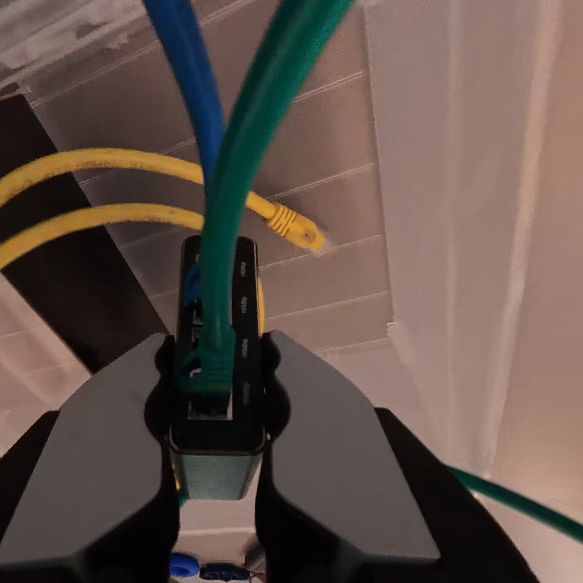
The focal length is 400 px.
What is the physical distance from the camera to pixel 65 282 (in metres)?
0.15

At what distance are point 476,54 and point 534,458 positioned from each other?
29.6 centimetres

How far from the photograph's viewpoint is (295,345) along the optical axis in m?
0.12

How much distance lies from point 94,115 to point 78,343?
0.318ft

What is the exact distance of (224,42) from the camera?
164mm

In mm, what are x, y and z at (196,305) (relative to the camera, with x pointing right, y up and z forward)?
(-29, -5, 113)

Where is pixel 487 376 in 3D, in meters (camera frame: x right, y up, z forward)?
(0.114, -0.056, 0.259)

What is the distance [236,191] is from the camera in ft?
0.23

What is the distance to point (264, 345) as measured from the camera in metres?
0.12

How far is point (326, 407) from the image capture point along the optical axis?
94 millimetres

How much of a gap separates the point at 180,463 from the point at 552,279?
0.21 m

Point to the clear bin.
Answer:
(66,57)

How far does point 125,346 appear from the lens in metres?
0.18

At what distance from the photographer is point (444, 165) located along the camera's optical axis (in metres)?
0.20

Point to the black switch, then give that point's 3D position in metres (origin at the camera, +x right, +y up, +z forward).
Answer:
(217, 440), at (-0.020, -0.039, 0.096)

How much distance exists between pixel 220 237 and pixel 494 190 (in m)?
0.16
